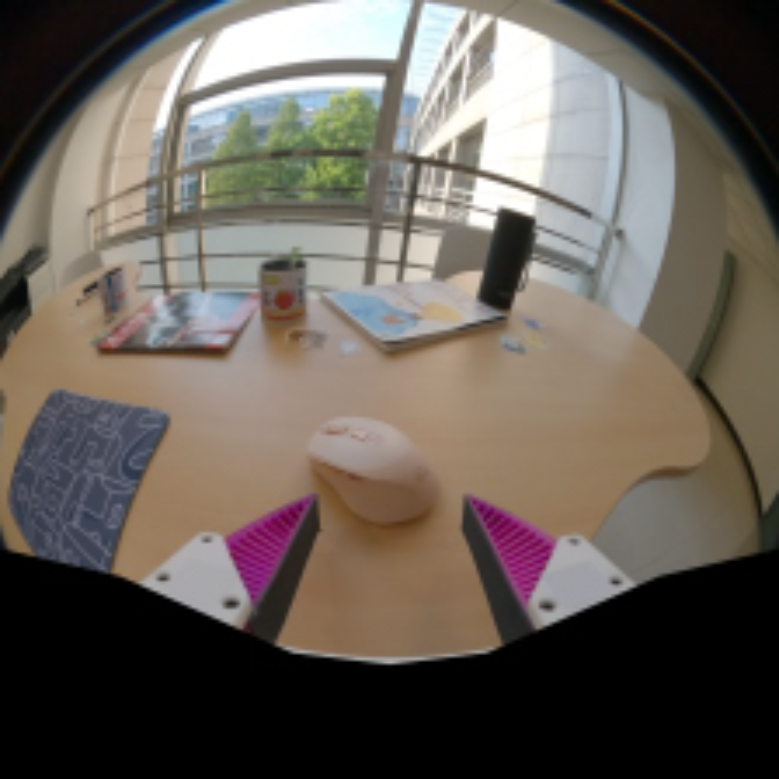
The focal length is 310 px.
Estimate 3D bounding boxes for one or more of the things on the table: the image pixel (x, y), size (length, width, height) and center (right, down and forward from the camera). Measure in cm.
beige computer mouse: [377, 471], [9.9, 6.3, 3.8], [-1.5, 6.2, 22.7] cm

